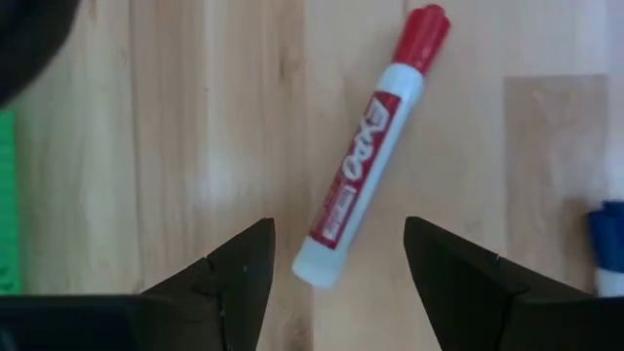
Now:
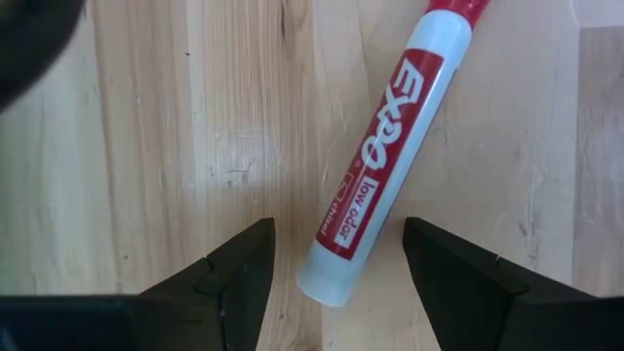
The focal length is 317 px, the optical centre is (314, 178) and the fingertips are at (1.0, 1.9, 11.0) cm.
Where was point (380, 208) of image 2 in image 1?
[358, 208]
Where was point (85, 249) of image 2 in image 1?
[114, 248]
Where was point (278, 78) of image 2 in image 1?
[277, 109]
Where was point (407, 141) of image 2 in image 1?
[374, 158]
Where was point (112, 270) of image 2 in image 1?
[137, 266]
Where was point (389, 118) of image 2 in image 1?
[363, 142]
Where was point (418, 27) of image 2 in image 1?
[384, 76]
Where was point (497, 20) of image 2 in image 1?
[444, 70]
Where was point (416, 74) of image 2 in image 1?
[383, 110]
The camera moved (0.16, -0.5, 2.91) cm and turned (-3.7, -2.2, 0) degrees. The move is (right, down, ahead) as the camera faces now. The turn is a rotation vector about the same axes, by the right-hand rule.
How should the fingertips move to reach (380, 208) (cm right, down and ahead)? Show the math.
In image 1: (358, 208)
Lens distortion: small
Without the rotation = (358, 208) rotated by (3.7, 2.2, 0) degrees = (370, 188)
Shift in y = 188 − 208 = -20 px
Pixels from centre = 188 − 178 = 10 px
Depth = (focal length × move down − pixels from centre × move ahead) / shift = (317 × (-0.5) − 10 × 2.91) / (-20) = (-158.5 − 29.1) / (-20) = -187.6 / (-20) = 9.4 cm
Right of the camera = (x − centre x) × depth / focal length = (380 − 314) × 9.4 / 317 = 2.0 cm
Down from the camera = (y − centre y) × depth / focal length = (208 − 178) × 9.4 / 317 = 0.9 cm
Offset = (right, down, depth) − fingertips = (2.0, 0.9, 9.4) − (1.0, 1.9, 11.0) = (1.0, -1.0, -1.6) cm
Between the fingers? maybe
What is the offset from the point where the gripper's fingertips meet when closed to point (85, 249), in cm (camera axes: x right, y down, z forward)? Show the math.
In image 1: (114, 248)
Lens distortion: small
Without the rotation = (114, 248) rotated by (3.7, 2.2, 0) degrees = (133, 225)
Shift in x = 133 − 85 = 48 px
Pixels from centre = 133 − 314 = -181 px
Depth = (focal length × move right − pixels from centre × move ahead) / shift = (317 × 0.16 − (-181) × 2.91) / 48 = (50.72 − (-526.71)) / 48 = 577.43 / 48 = 12.0 cm
Right of the camera = (x − centre x) × depth / focal length = (85 − 314) × 12.0 / 317 = -8.7 cm
Down from the camera = (y − centre y) × depth / focal length = (249 − 178) × 12.0 / 317 = 2.7 cm
Offset = (right, down, depth) − fingertips = (-8.7, 2.7, 12.0) − (1.0, 1.9, 11.0) = (-9.7, 0.8, 1.0) cm
Between the fingers? no
